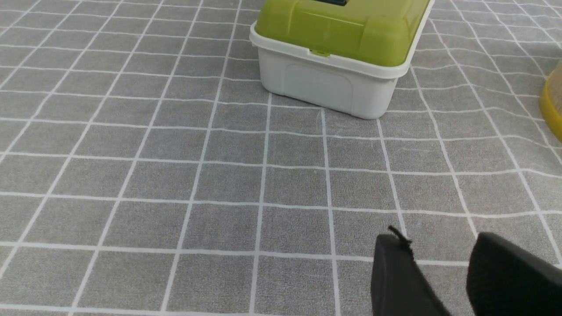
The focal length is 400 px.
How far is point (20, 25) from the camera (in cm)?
50.1
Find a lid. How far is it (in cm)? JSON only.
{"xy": [362, 30], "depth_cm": 32.1}
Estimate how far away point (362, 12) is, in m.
0.324
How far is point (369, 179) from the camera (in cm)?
33.0
